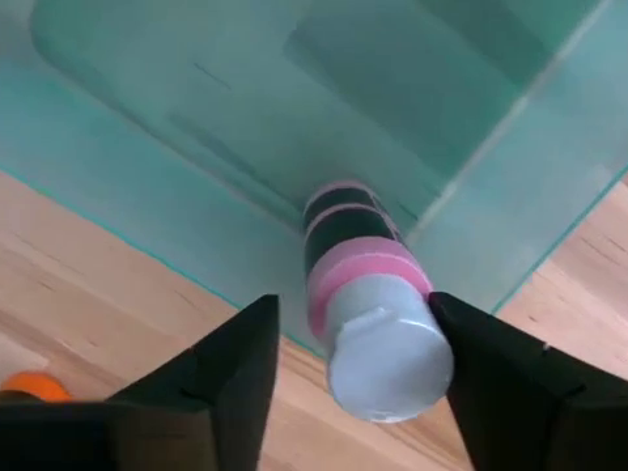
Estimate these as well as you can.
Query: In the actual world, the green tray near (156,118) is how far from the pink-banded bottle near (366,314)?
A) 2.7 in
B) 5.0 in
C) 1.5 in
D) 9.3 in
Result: B
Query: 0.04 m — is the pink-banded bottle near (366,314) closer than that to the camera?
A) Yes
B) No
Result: B
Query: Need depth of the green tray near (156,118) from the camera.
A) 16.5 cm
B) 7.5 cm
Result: A
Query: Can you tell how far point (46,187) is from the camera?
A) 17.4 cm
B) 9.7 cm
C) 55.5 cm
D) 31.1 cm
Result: A
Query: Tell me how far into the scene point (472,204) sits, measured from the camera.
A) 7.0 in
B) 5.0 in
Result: A
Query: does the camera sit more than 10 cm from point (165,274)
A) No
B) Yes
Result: B
